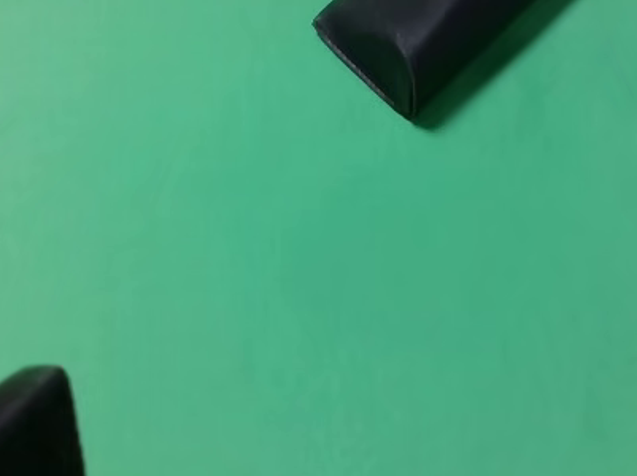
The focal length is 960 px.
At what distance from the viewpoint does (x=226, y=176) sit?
0.413 m

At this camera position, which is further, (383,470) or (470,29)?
(470,29)

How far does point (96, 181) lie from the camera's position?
1.371ft

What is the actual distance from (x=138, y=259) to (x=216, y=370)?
60 millimetres

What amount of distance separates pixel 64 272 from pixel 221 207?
0.218ft

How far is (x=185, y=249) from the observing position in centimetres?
39.7

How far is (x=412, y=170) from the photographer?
407 mm

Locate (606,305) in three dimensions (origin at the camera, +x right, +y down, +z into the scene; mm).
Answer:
(111, 26, 369)

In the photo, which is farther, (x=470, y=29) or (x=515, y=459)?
(x=470, y=29)

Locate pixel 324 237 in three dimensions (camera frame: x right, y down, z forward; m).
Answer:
(0.003, 0.000, 0.394)

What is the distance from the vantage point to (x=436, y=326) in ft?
1.216

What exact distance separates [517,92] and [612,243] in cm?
8.4

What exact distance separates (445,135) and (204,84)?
112mm

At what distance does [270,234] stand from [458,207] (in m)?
0.078

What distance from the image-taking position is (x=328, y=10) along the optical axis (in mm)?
441

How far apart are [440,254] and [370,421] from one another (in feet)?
0.241

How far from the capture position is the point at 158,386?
0.369 meters

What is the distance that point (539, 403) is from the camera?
0.352 m

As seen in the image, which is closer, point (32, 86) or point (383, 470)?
point (383, 470)

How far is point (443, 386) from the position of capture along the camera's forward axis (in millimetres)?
358

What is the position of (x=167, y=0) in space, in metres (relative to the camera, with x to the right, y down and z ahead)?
(-0.073, -0.115, 0.468)
